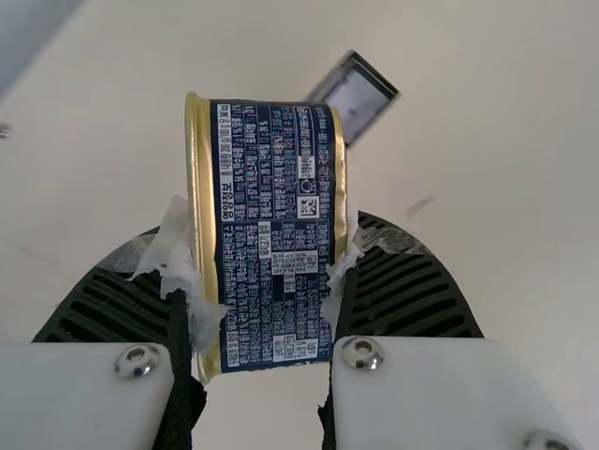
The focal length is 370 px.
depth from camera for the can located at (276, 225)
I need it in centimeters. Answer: 10.7 centimeters from the camera.
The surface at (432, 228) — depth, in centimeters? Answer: I'd estimate 27.9 centimeters.
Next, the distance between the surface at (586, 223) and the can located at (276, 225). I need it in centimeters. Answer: My estimate is 27.6 centimeters.
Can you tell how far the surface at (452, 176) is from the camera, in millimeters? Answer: About 277 millimeters.
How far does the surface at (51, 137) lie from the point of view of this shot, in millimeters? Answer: Around 297 millimeters.
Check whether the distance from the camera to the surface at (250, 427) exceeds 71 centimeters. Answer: nope
